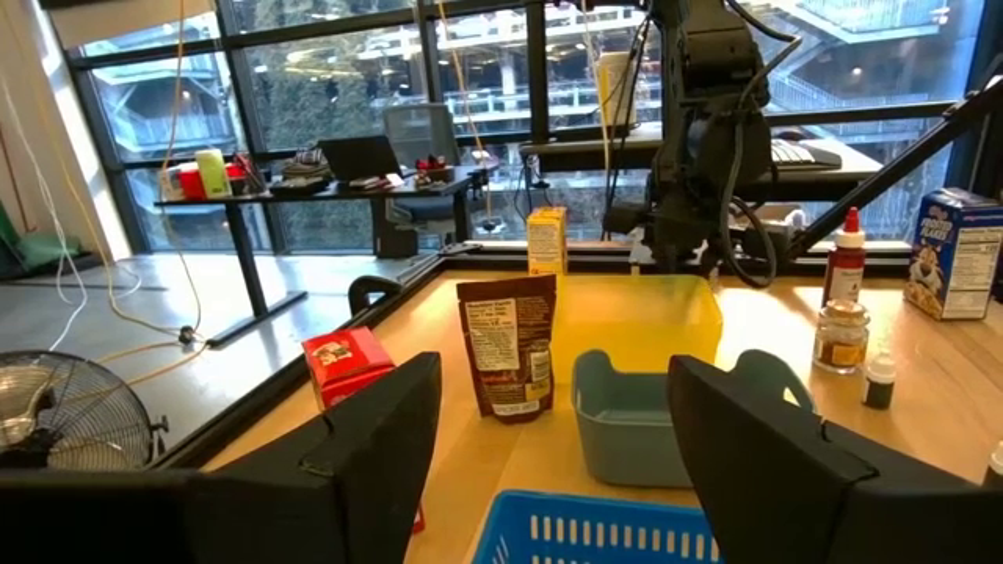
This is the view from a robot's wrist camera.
quick one: in the image, would the red carton @ (350,361) go down or up to get to the yellow carton @ (549,218)?
a) down
b) up
Answer:
b
Relative to the red carton @ (350,361), which way is the yellow carton @ (549,218) in the photo: right or left?
a) left
b) right
Answer:
b
Is the brown packet @ (506,306) narrow enough to fit between gripper fingers that open to 1 in?
a) Yes
b) No
Answer:
b
Compared to the brown packet @ (506,306), does the red carton @ (350,361) lie to the left or the right in this wrist-camera image?
a) right
b) left
Answer:
b
quick one: in the image, would the yellow carton @ (549,218) go down or up to get to the brown packet @ (506,306)?
a) down
b) up
Answer:
a
How does the brown packet @ (506,306) compare with the yellow carton @ (549,218) in distance from the camera? Select farther or closer.
a) farther
b) closer
Answer:
b
